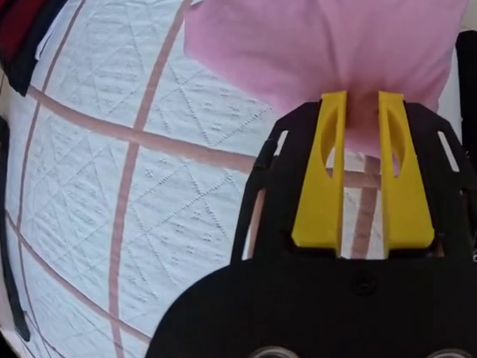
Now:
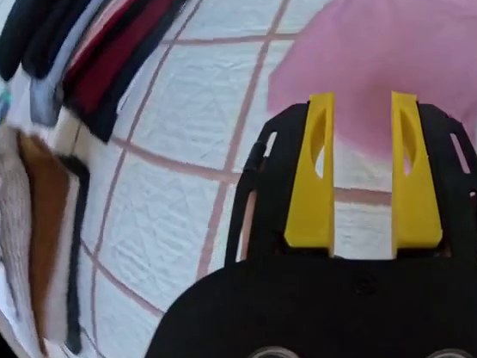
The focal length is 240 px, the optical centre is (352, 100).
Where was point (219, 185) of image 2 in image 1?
[128, 146]
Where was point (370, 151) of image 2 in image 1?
hidden
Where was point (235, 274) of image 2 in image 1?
on the gripper
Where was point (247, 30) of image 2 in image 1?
out of view
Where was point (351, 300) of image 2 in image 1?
on the gripper
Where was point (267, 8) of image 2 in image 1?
out of view
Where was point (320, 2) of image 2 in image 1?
out of view
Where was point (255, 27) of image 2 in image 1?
out of view
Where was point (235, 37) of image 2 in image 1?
out of view
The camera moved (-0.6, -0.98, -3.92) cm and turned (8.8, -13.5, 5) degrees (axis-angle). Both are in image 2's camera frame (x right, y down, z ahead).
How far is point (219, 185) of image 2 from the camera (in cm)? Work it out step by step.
Same point in image 1: (128, 146)
Lens distortion: too large to triangulate
Depth by eye ~ 21.0 cm
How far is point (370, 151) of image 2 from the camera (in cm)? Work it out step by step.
Same point in image 1: hidden, so can't triangulate
Depth by eye ~ 21.6 cm
